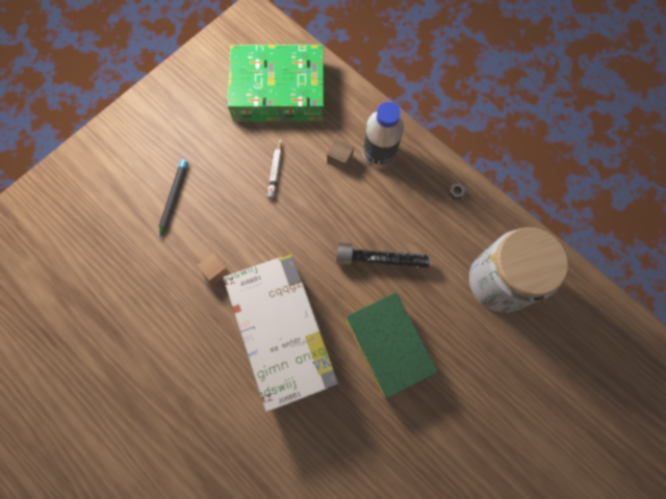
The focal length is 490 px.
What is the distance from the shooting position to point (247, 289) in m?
0.61

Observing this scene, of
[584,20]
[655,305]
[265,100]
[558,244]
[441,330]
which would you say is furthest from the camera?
[584,20]

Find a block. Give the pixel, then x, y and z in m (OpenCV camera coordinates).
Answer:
[213, 268], at (-0.158, 0.026, 0.649)

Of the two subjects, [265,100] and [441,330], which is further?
[265,100]

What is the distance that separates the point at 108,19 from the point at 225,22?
3.202ft

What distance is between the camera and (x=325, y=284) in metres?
0.67

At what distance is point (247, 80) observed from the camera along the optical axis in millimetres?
709

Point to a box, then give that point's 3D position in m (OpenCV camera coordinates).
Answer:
[280, 332], at (-0.064, 0.100, 0.593)

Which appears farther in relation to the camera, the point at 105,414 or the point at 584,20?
the point at 584,20

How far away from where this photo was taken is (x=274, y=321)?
1.956 ft

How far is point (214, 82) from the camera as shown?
75.7cm

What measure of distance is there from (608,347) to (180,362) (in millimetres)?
569

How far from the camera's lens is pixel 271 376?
0.58 meters

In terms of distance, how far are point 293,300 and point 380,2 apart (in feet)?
4.24

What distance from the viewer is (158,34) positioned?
1515 millimetres

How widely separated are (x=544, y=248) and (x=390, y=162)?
0.25m

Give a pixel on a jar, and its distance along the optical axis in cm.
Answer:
(518, 269), 56.3 cm

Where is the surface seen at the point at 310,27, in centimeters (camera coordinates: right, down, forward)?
(-7.0, -69.4, 152.9)

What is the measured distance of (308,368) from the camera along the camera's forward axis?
0.58m

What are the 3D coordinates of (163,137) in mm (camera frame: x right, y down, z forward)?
(-252, -167, 730)
